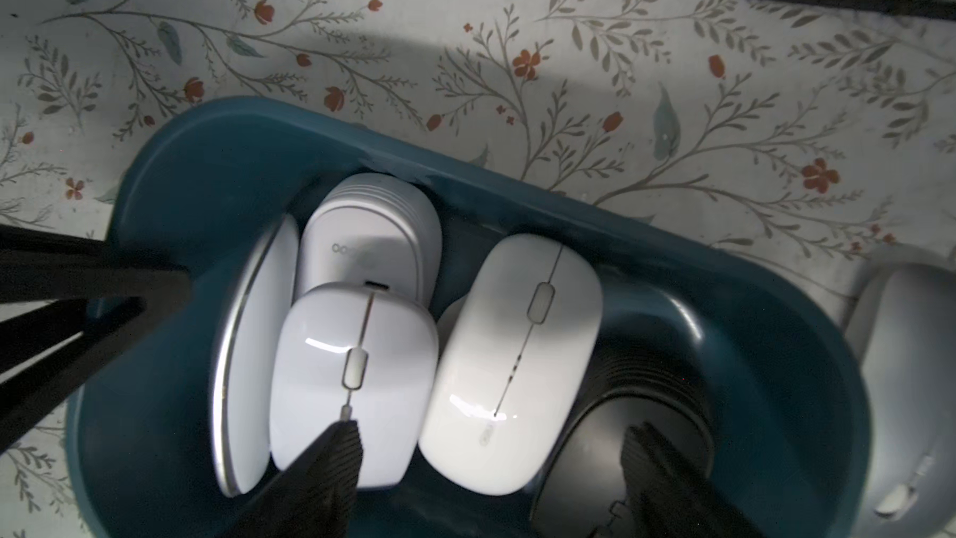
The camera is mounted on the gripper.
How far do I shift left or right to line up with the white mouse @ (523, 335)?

For the white mouse @ (523, 335): 0.9 centimeters to the right.

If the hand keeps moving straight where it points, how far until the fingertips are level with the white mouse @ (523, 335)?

Estimated 4.0 centimeters.

